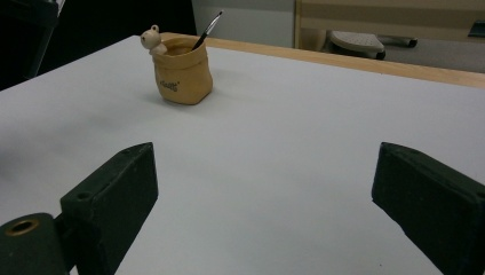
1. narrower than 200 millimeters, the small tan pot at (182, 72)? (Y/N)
Y
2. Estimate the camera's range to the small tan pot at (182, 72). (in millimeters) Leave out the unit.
333
